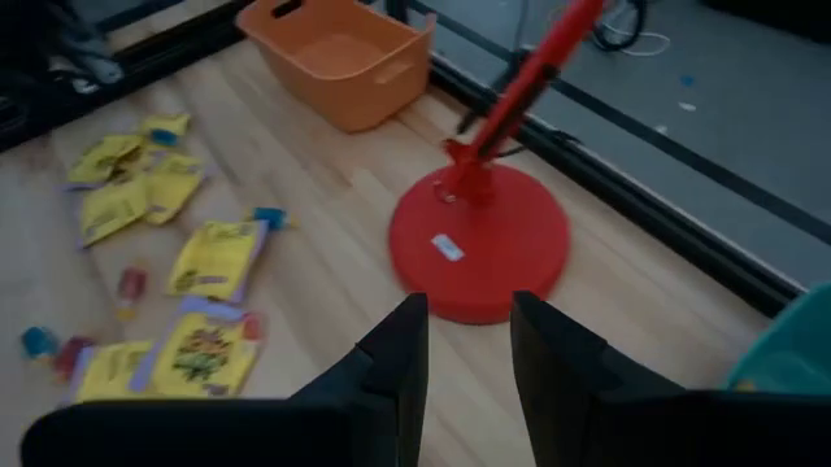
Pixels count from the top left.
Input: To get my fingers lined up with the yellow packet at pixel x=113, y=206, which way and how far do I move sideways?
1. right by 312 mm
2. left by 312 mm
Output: 2.
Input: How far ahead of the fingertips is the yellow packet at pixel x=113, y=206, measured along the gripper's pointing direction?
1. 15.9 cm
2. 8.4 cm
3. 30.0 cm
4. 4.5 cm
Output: 3.
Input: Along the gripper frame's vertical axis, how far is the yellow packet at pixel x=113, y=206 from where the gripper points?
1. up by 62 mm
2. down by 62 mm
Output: 2.
